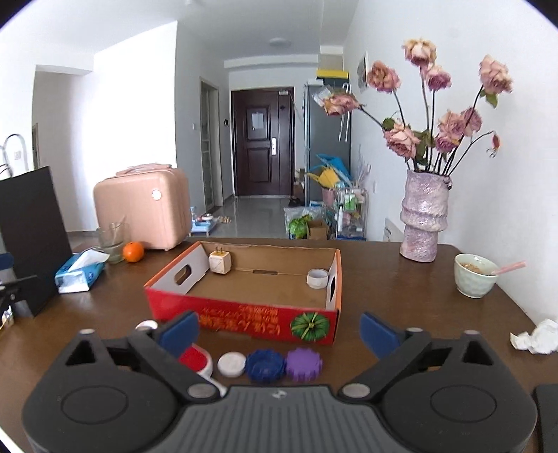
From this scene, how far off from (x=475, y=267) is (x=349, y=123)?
278.4 cm

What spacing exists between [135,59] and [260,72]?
2.488 metres

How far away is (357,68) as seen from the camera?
2.188 meters

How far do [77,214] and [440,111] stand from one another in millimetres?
4261

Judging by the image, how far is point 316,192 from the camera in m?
3.190

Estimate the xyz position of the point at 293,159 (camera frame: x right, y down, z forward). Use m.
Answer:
(0.258, -1.252, 4.759)

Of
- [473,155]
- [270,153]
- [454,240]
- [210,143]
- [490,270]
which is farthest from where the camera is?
[270,153]

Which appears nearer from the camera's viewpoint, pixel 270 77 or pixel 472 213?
pixel 472 213

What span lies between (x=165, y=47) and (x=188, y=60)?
419mm

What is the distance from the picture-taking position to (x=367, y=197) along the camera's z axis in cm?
217.3

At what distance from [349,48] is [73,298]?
11.261ft

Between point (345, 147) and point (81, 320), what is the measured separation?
3.089 meters

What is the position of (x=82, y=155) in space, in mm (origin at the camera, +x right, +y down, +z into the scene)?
(-2670, -1050, 2773)

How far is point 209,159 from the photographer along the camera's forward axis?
12.972 ft

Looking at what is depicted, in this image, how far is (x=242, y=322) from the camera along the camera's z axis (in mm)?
377

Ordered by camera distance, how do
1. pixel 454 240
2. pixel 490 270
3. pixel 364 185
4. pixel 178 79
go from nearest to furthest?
1. pixel 490 270
2. pixel 454 240
3. pixel 364 185
4. pixel 178 79

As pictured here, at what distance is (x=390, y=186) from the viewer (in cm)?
155.6

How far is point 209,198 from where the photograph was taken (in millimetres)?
4007

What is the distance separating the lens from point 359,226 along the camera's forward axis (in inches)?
87.35

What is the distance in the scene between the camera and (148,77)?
96.21 inches

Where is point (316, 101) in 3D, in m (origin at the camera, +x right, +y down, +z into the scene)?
(0.442, -1.504, 2.864)

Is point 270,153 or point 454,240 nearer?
point 454,240

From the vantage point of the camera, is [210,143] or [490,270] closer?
[490,270]
